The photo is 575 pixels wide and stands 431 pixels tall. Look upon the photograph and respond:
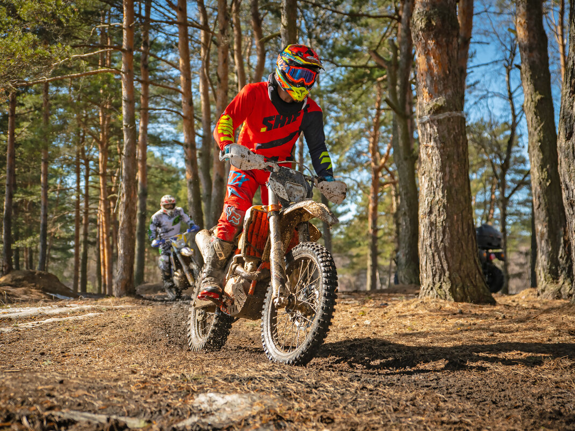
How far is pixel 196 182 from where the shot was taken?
46.8 ft

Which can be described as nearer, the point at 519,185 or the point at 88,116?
the point at 519,185

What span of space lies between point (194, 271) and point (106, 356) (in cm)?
540

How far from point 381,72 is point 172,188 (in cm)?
1771

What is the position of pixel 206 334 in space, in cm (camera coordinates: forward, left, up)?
(405, 76, -110)

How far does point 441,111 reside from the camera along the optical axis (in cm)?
601

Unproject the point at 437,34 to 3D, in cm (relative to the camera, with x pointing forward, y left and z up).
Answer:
(619, -209, 254)

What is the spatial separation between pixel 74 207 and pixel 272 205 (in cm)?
2584

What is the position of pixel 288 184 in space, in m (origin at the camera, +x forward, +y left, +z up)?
(3.45, 0.00, 0.24)

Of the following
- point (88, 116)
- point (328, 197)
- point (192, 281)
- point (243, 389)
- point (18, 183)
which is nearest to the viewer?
point (243, 389)

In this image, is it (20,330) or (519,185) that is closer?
(20,330)

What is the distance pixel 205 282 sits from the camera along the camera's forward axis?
12.5ft

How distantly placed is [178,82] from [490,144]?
528 inches

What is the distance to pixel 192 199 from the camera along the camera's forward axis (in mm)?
14083

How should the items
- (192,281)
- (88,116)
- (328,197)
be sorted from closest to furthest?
(328,197) → (192,281) → (88,116)

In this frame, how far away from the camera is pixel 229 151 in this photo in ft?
10.9

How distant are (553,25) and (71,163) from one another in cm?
2113

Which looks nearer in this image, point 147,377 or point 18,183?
point 147,377

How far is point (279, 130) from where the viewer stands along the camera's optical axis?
3.88 metres

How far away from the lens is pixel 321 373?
281 centimetres

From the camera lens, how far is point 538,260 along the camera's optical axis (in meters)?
7.05

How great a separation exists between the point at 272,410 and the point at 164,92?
2158 centimetres

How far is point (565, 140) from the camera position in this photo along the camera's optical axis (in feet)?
17.2
